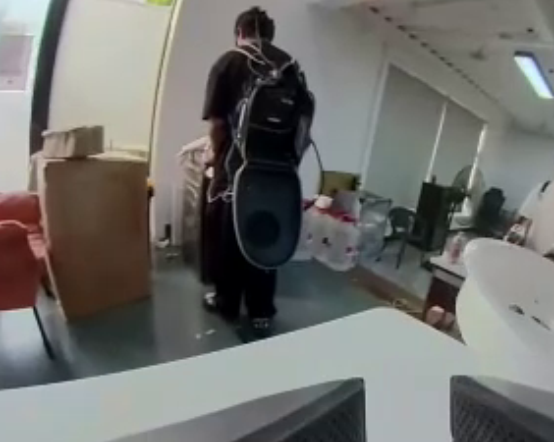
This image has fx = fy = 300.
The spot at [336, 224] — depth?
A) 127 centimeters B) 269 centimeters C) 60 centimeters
B) 269 centimeters

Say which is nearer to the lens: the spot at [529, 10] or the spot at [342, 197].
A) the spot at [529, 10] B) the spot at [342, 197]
A) the spot at [529, 10]

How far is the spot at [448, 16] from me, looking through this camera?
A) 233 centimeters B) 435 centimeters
A) 233 centimeters

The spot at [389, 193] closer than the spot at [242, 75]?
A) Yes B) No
B) No

